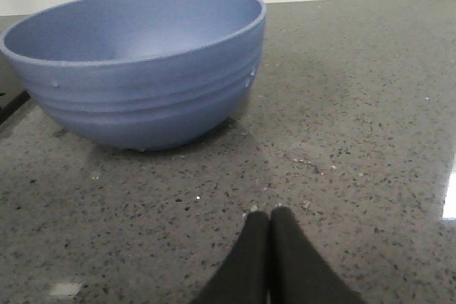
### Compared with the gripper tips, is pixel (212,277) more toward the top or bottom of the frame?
Bottom

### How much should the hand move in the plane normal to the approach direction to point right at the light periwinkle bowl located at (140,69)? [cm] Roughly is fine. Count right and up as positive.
(-6, 3)

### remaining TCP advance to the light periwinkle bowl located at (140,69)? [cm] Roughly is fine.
8

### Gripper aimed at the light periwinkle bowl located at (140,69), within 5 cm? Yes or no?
No

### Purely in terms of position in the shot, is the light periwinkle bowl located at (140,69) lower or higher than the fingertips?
Higher

